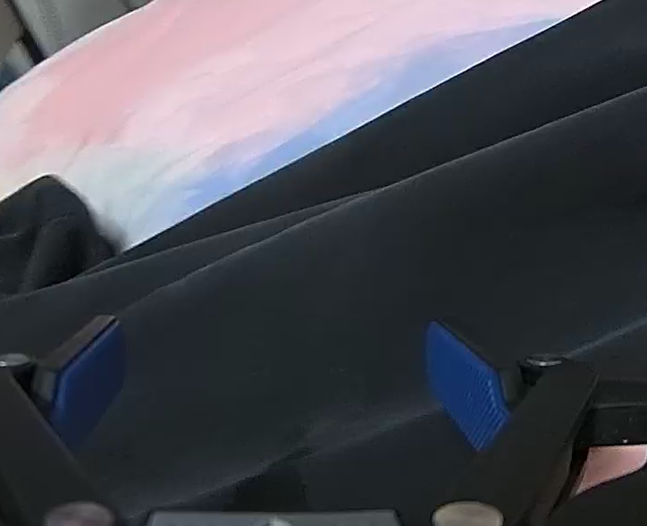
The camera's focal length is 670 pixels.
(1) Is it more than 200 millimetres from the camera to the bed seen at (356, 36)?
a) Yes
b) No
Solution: a
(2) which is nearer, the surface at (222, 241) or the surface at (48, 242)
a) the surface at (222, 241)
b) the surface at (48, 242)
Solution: a
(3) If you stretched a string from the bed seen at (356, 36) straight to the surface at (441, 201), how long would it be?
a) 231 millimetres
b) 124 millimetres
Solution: a
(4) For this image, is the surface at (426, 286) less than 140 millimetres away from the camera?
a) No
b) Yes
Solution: a
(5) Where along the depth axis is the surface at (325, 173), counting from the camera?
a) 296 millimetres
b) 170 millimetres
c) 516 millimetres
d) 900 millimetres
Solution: a
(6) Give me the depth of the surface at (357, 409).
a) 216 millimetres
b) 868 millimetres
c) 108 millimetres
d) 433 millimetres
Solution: a
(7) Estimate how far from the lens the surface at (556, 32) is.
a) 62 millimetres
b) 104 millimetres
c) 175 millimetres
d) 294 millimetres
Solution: d
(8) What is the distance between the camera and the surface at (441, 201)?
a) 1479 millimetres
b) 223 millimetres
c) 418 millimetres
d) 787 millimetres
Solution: b
